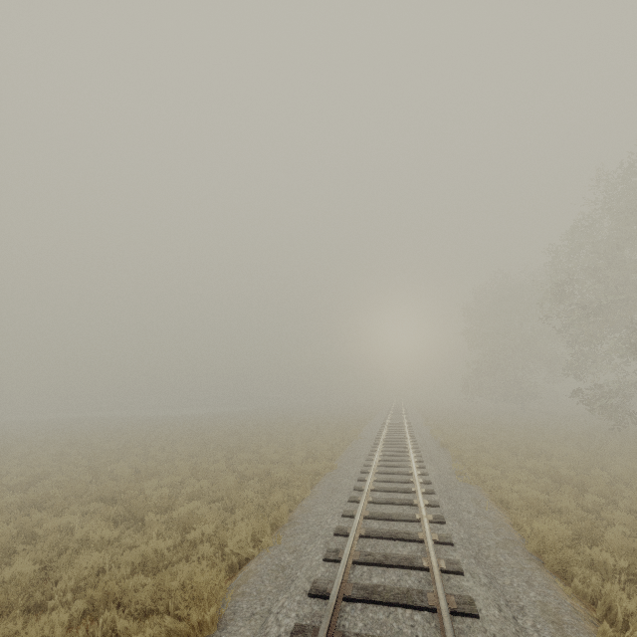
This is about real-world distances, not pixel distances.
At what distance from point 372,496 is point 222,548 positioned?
14.7ft

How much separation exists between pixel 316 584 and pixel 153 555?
387 cm

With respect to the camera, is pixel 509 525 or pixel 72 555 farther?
pixel 509 525

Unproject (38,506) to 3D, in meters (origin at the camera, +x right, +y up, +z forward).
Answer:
(-9.22, -6.17, 10.48)

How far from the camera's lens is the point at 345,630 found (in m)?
4.31

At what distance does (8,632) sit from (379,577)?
5684 mm

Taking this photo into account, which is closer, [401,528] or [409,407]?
[401,528]

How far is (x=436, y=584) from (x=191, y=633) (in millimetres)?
3631

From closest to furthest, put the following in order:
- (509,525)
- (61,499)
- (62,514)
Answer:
(509,525) < (62,514) < (61,499)

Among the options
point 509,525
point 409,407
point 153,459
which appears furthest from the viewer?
point 409,407

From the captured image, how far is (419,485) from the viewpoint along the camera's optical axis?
32.2ft

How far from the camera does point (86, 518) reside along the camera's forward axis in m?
9.38

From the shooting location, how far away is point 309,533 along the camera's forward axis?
24.8 ft

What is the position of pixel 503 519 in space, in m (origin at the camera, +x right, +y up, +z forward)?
(4.90, -5.32, 8.45)

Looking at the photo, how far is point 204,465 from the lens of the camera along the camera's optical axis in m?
14.8

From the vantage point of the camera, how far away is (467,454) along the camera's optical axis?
16.8m

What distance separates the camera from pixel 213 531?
8.31 meters

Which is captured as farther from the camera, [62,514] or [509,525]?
[62,514]

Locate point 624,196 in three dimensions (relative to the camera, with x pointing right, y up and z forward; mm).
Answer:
(21216, 8452, 22078)

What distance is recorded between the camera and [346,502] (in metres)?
9.17

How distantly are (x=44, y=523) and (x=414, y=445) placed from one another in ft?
51.8

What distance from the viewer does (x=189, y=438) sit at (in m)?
23.2
